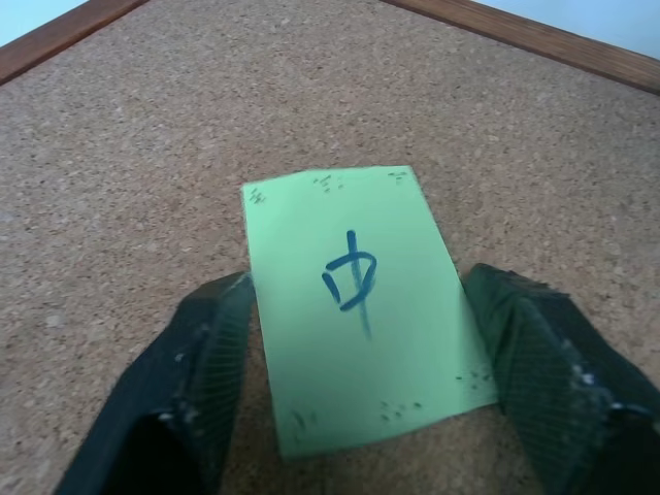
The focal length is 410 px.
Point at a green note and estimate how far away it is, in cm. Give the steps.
Pixel: (376, 356)
Opposite edges: (261, 322), (459, 282)
Apparent size = √((459 − 261)² + (322 − 282)²) = 202 px
True size ≈ 5.1 cm
Depth = focal length × true size / apparent size = 410 × 5.1 / 202 = 10.4 cm
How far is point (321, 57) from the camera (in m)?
0.158
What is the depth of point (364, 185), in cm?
12.3
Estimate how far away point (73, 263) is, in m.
0.110
